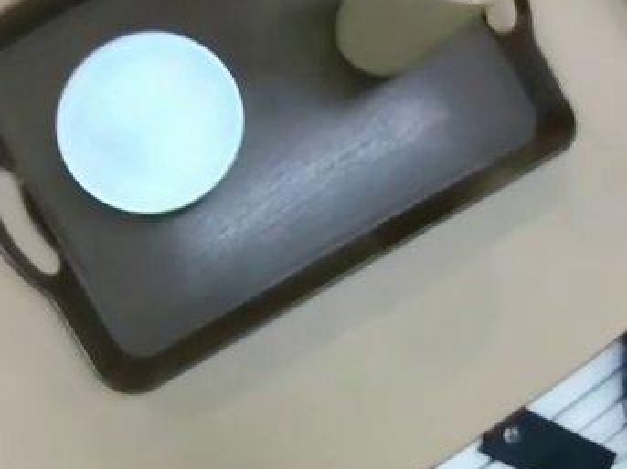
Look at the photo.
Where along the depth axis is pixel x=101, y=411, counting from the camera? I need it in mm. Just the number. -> 432
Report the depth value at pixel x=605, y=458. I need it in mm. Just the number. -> 667
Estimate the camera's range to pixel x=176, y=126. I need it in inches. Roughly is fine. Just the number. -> 17
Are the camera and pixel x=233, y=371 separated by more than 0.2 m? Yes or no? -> yes
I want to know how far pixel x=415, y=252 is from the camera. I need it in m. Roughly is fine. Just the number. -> 0.49
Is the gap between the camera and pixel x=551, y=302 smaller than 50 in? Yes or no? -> yes
